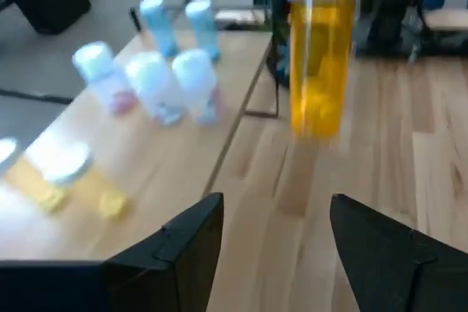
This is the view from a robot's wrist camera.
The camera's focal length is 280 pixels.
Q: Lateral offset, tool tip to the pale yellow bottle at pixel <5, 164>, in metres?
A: Left by 0.182 m
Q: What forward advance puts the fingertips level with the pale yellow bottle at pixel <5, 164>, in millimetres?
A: 79 mm
